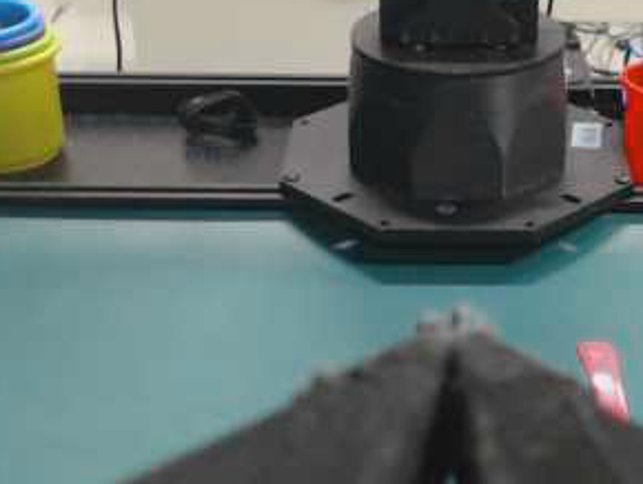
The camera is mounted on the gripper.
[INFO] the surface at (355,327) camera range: 69.4 centimetres.
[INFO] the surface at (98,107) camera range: 94.3 centimetres.
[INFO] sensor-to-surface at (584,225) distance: 77.6 centimetres.
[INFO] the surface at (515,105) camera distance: 74.2 centimetres.
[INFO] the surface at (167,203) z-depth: 81.5 centimetres.
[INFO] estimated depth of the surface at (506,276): 73.6 centimetres.
